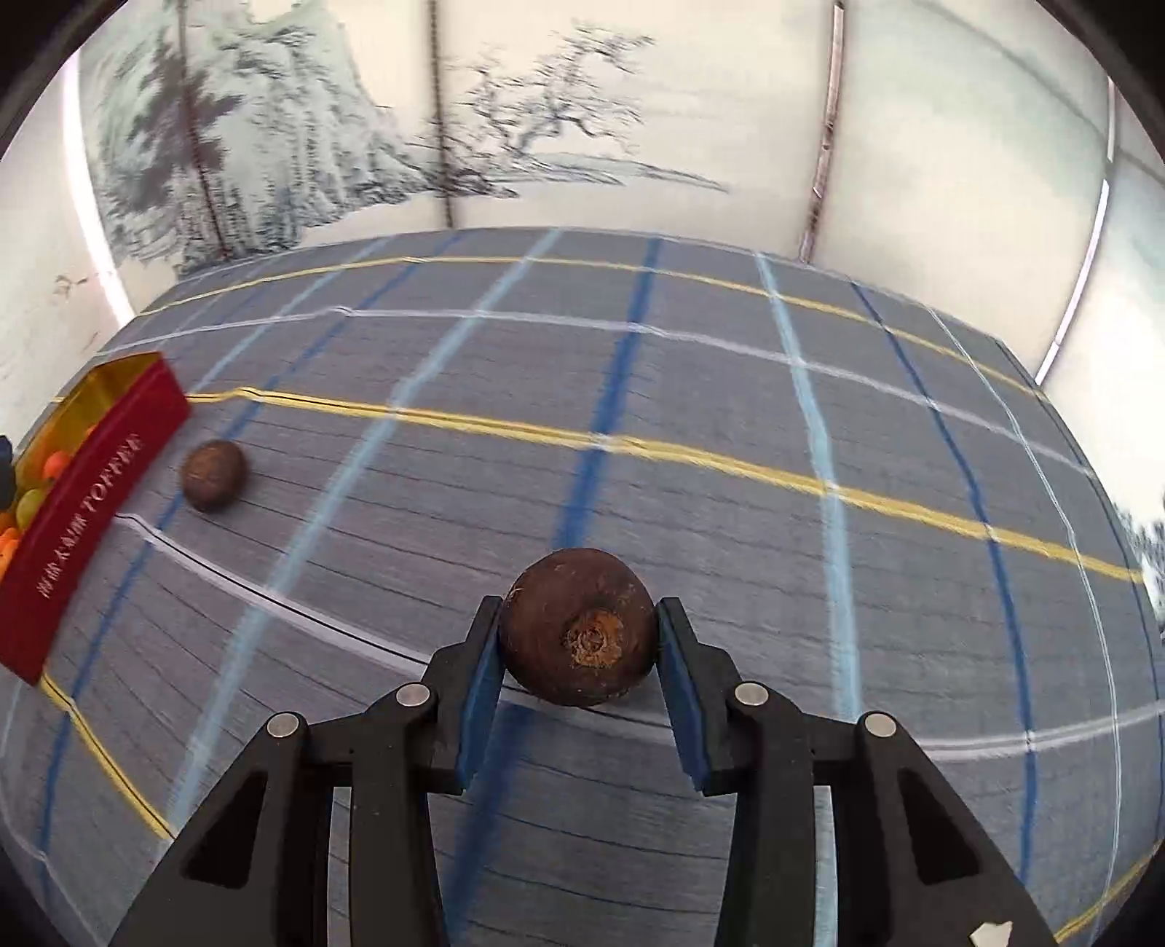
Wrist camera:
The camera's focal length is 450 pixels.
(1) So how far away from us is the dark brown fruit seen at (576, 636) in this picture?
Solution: approx. 10.0 cm
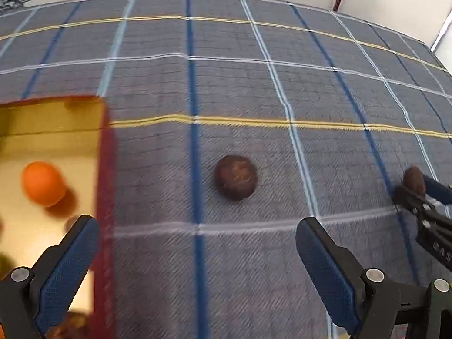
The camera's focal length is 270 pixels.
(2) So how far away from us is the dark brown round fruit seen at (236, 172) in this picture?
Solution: approx. 20.9 cm
